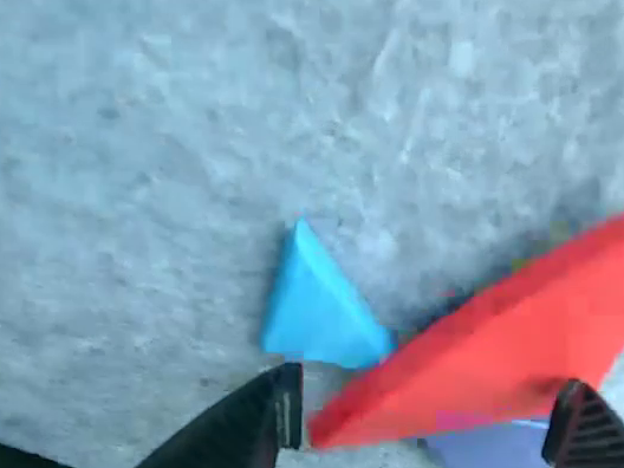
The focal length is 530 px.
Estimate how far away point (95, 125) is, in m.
0.096
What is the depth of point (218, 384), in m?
0.135
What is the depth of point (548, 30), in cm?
9.0
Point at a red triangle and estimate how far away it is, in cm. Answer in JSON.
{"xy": [554, 324], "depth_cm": 10.8}
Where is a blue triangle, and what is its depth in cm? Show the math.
Pixel: (318, 319)
Opposite edges: (263, 348), (350, 283)
Size in pixels = √((350 - 263)² + (348 - 283)²) = 109 px
Actual size ≈ 2.5 cm
Depth = focal length × actual size / size in pixels = 530 × 2.5 / 109 = 12.2 cm
